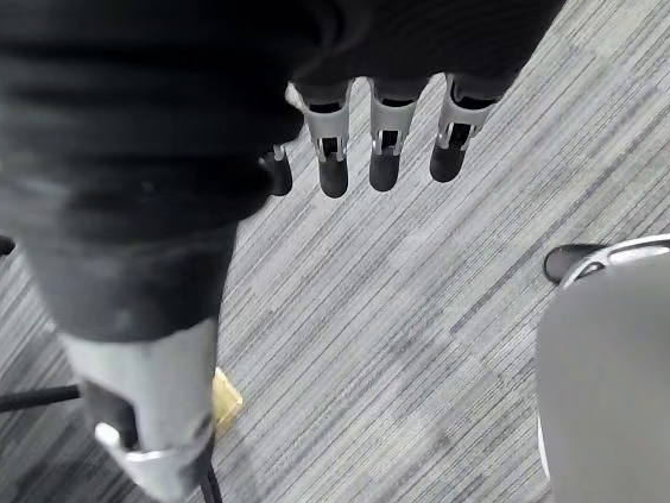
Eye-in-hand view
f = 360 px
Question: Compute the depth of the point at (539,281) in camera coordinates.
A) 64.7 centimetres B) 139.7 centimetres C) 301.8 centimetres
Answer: A)

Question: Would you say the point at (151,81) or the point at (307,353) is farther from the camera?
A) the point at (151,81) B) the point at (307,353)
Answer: B)

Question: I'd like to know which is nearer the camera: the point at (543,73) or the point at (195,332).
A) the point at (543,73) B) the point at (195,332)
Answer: B)

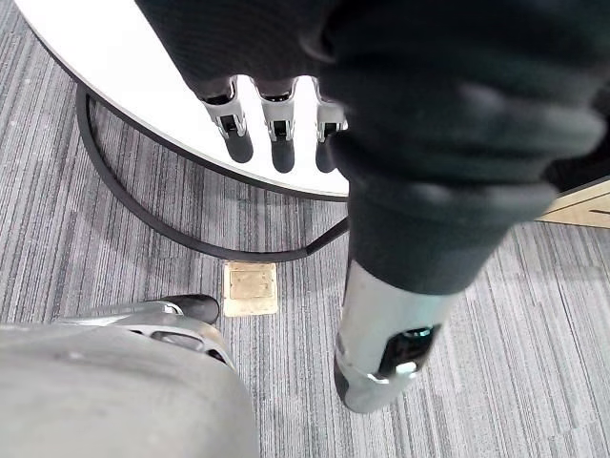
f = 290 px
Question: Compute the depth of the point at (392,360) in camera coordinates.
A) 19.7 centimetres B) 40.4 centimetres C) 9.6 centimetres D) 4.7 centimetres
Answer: C)

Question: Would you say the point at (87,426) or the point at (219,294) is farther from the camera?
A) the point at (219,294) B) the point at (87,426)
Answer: A)

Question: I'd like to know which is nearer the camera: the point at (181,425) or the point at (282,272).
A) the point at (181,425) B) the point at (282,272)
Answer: A)

